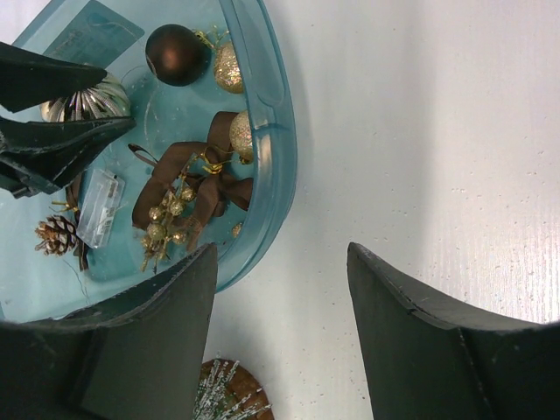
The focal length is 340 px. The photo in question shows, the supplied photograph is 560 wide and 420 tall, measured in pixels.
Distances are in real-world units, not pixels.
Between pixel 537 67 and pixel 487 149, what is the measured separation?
51 millimetres

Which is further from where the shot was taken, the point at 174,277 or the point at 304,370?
the point at 304,370

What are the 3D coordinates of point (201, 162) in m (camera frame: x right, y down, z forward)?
(-0.066, -0.041, 0.294)

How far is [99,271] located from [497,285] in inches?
14.65

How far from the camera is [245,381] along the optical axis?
27.4 cm

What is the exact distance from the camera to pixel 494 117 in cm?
20.1

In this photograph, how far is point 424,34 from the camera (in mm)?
221

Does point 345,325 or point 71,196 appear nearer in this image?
point 345,325

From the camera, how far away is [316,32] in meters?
0.26

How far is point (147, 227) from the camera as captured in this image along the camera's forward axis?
30.4cm

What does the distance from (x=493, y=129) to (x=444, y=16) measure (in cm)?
8.0

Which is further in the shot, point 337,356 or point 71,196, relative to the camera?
point 71,196

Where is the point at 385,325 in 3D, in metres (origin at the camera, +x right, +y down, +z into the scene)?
(0.029, 0.031, 0.092)

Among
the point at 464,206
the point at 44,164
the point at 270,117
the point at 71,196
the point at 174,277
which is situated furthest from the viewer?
the point at 71,196

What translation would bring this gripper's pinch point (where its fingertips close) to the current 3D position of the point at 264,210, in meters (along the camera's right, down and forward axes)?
(-0.006, -0.017, 0.034)

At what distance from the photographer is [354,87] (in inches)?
9.55

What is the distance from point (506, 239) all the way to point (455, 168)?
0.167 feet

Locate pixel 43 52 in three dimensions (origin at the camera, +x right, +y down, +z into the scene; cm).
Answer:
(-20.8, -14.1, 30.3)

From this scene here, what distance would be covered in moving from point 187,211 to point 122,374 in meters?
0.23

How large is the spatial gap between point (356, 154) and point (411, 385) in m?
0.19

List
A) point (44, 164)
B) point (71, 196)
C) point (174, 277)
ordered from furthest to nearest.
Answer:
point (71, 196), point (44, 164), point (174, 277)

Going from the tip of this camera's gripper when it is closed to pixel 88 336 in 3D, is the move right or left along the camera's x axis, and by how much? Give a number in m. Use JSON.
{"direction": "left", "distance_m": 0.028}

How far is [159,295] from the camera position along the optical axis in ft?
0.29

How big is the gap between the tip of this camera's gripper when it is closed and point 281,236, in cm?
11.9

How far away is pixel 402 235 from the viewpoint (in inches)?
8.86

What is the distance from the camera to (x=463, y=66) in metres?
0.21

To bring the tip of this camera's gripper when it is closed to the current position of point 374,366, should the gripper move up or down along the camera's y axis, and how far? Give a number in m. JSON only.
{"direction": "down", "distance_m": 0.031}
